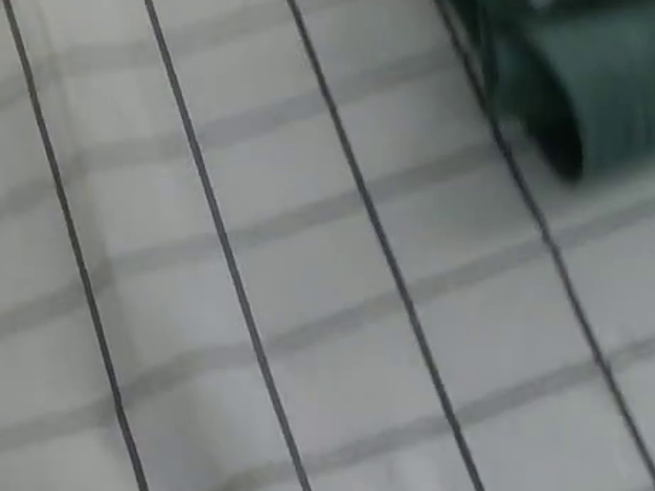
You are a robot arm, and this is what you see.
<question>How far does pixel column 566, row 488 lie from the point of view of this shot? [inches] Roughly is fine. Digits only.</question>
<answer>14</answer>
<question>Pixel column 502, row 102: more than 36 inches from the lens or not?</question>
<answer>nope</answer>
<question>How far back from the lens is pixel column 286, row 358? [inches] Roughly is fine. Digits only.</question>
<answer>15</answer>
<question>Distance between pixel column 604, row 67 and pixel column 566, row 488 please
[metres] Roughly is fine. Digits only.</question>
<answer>0.12</answer>
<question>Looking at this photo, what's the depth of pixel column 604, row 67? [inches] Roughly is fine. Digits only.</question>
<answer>15</answer>
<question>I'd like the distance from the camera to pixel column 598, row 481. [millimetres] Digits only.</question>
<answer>359</answer>
